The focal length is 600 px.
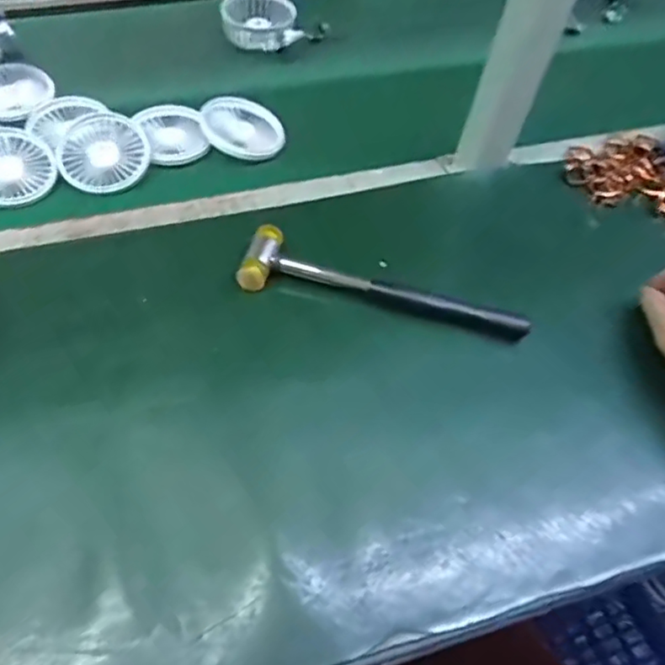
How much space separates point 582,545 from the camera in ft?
1.363

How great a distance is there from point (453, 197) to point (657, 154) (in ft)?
0.761

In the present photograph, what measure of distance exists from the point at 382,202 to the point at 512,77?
0.166 m

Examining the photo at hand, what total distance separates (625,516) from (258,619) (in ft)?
0.913

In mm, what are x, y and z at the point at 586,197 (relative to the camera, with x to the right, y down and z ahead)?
(253, -132, 644)

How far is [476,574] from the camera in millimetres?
383

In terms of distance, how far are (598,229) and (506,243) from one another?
8.5 cm

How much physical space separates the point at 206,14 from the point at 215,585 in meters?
0.663

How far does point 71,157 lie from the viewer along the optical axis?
0.581 metres

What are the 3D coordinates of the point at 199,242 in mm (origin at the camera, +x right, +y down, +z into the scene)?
(-118, -78, 523)

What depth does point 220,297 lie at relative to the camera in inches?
20.08

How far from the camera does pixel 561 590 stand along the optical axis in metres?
0.388

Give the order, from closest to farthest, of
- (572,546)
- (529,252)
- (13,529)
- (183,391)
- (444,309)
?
(13,529) → (572,546) → (183,391) → (444,309) → (529,252)

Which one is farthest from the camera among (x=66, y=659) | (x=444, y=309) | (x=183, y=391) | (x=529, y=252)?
(x=529, y=252)

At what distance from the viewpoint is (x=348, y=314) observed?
517 millimetres

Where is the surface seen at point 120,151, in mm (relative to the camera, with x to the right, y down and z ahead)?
(-208, -175, 588)

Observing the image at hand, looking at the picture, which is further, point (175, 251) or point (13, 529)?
point (175, 251)

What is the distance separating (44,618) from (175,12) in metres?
0.692

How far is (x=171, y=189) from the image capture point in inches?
30.45

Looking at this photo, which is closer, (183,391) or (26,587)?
(26,587)

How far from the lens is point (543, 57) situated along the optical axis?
52.6 cm

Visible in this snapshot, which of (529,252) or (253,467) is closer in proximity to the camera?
(253,467)

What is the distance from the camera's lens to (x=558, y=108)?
1.203 m
